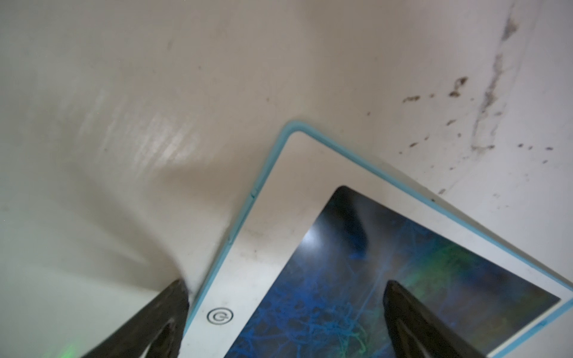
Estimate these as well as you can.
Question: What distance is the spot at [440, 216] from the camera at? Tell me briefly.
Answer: 0.099 m.

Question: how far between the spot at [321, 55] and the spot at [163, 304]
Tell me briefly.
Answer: Close to 0.102 m.

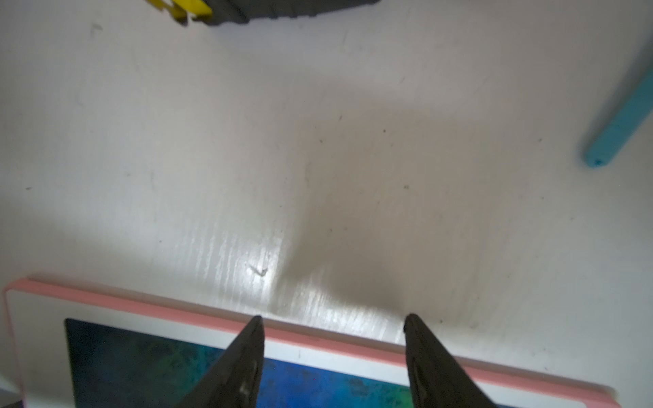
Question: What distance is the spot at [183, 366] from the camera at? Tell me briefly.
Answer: 0.115 m.

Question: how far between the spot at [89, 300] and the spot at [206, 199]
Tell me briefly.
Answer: Close to 0.079 m.

